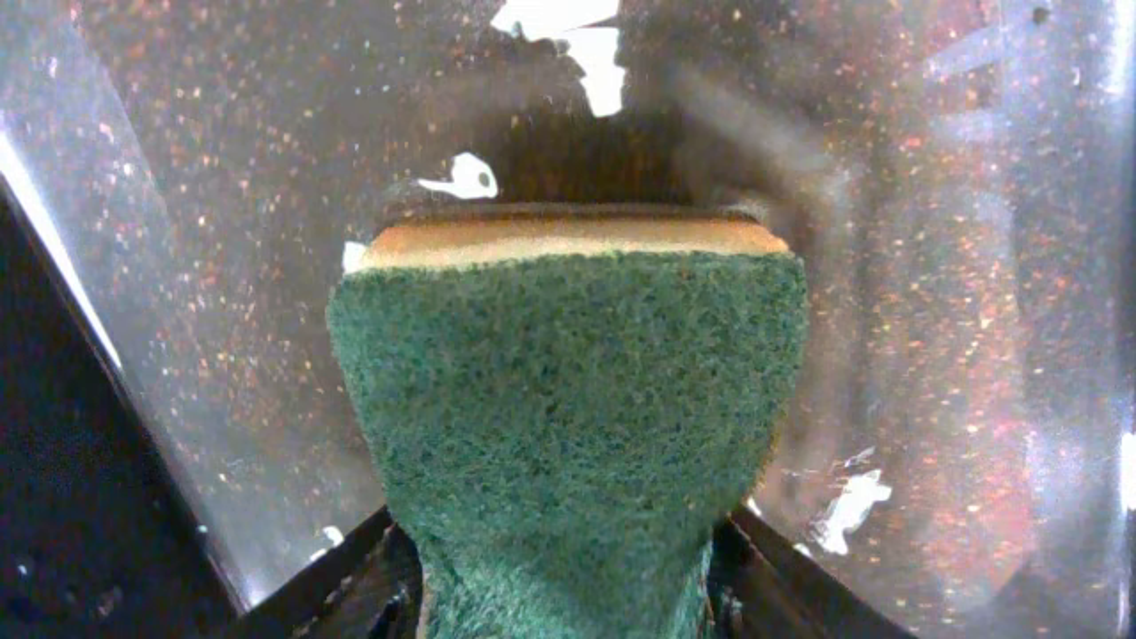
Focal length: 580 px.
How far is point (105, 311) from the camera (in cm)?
9.5
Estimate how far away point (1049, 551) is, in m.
0.107
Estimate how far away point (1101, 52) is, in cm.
8.1
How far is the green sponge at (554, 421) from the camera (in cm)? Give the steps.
Physical size ≈ 5.2 cm
Opposite edges: (359, 421), (776, 421)
Apparent size = 776 - 359 = 417 px
Distance from the camera = focal length × physical size / apparent size = 580 × 5.2 / 417 = 7.2 cm
